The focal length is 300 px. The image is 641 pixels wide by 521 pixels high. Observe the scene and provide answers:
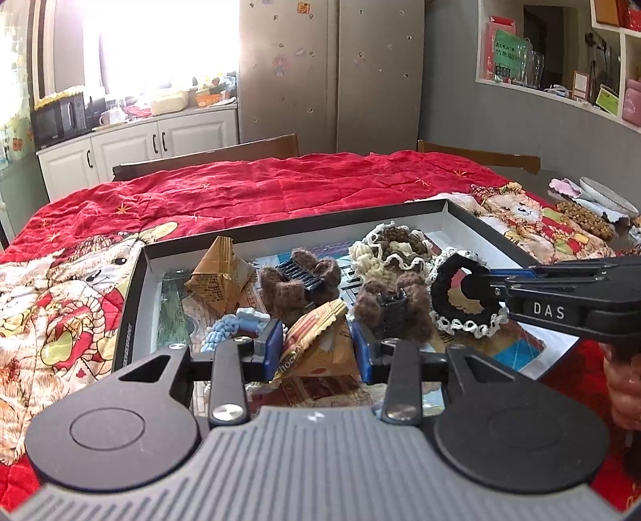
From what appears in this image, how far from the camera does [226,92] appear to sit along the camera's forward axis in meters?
1.52

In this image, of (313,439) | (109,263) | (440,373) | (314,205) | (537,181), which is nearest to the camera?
(313,439)

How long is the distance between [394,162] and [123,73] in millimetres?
2066

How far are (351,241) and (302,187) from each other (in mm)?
163

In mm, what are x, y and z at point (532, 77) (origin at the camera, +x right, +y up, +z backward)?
(881, 722, -814)

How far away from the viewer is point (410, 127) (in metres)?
1.41

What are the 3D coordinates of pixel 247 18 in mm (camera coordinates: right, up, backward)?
(-293, 994, -941)

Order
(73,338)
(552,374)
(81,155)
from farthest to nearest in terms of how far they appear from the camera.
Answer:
(81,155)
(73,338)
(552,374)

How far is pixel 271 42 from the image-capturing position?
3.385 ft

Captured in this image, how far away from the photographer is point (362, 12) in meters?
1.03

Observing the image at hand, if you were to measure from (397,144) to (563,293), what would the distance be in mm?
1484

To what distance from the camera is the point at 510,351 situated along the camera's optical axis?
0.570 ft

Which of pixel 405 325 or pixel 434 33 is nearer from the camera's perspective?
pixel 405 325

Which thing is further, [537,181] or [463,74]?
[463,74]

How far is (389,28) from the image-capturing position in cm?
109.8

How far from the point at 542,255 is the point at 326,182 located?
1.040 ft

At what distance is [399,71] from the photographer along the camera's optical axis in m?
1.24

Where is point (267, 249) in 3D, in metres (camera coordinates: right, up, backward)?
(-0.044, 0.004, -0.263)

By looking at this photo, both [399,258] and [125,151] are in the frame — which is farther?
[125,151]

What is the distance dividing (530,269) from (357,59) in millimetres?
1342

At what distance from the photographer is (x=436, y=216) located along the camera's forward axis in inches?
12.44

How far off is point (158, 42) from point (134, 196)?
6.165ft

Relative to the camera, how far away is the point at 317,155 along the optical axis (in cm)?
53.8
